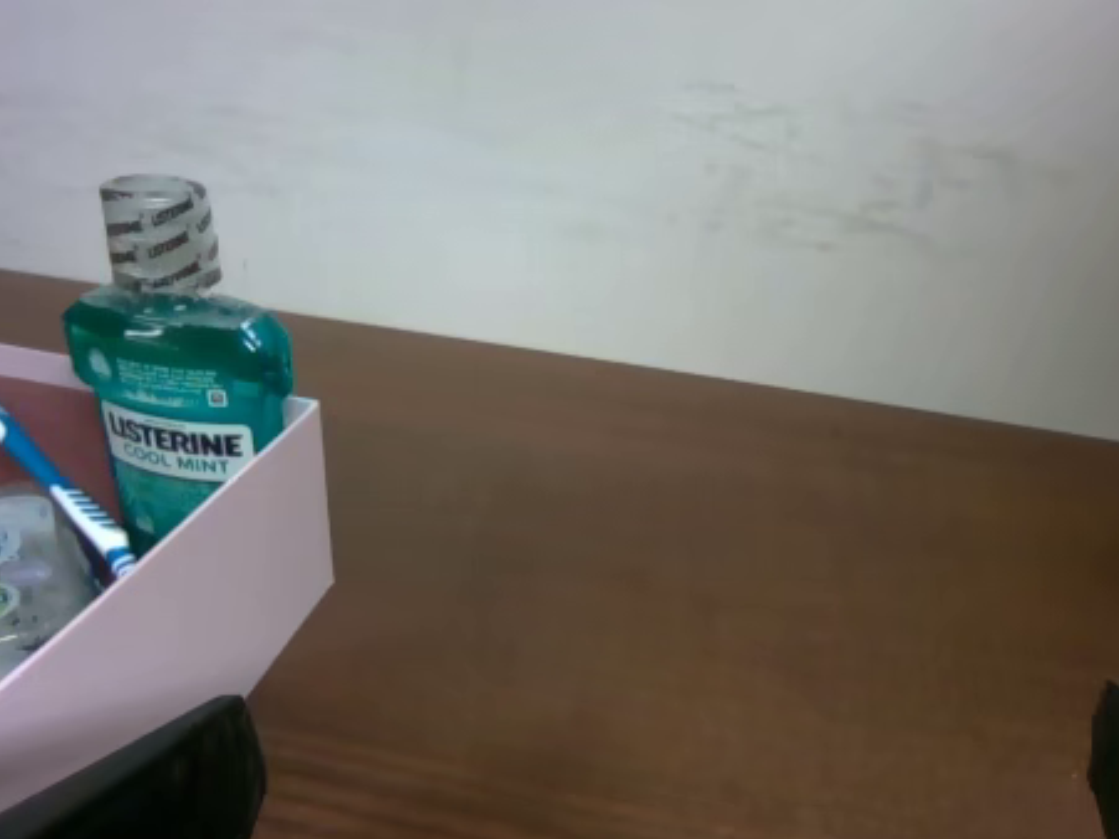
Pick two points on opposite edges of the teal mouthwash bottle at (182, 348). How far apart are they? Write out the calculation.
True size ≈ 7.0 cm
Edges: (86, 379), (275, 319)
Size in pixels = √((275 - 86)² + (379 - 319)²) = 198 px
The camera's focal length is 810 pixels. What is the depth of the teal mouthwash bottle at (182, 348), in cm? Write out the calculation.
Depth = focal length · true size / size in pixels = 810 · 7.0 / 198 = 28.6 cm
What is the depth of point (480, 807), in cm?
27.8
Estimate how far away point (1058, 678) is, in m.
0.372
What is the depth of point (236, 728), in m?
0.090
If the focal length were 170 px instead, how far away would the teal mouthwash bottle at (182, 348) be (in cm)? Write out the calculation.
Depth = focal length · true size / size in pixels = 170 · 7.0 / 198 = 6.0 cm
